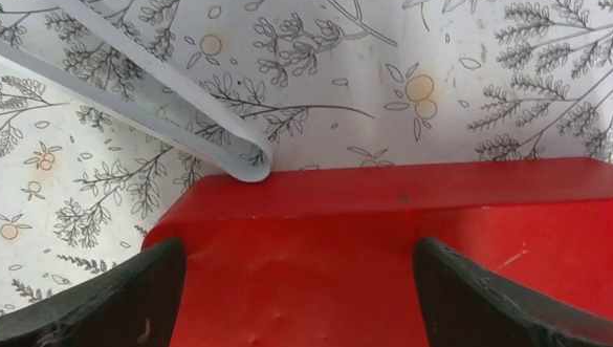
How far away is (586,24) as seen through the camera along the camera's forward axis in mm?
200

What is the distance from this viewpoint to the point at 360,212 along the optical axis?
0.15 m

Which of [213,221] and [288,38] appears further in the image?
[288,38]

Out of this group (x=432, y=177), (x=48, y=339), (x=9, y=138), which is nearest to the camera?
(x=48, y=339)

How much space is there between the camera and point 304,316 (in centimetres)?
15.4

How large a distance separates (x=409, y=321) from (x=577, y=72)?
0.451 feet

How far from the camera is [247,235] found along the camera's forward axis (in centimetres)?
14.7

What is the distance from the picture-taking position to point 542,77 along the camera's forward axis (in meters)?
0.20

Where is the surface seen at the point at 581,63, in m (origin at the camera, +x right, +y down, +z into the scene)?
(0.122, -0.049, 0.203)

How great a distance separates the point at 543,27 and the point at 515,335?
0.546 ft

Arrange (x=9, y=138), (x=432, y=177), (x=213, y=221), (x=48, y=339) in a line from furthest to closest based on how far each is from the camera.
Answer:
1. (x=9, y=138)
2. (x=432, y=177)
3. (x=213, y=221)
4. (x=48, y=339)

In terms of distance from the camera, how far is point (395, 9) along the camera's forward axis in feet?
0.65

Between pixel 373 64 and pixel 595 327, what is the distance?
149 millimetres

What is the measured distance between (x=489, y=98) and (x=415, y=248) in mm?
95

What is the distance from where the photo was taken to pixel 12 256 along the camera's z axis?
21.9 cm

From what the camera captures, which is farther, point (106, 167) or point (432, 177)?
point (106, 167)

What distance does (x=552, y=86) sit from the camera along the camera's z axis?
0.20 meters

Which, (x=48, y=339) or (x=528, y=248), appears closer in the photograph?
(x=48, y=339)

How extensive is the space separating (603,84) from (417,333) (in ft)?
0.47

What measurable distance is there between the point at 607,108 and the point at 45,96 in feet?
0.84

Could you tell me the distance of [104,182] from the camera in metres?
0.21

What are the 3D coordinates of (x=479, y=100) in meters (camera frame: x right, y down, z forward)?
(0.078, -0.033, 0.206)

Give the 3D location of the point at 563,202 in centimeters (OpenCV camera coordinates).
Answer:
(8.4, 1.0, 14.9)
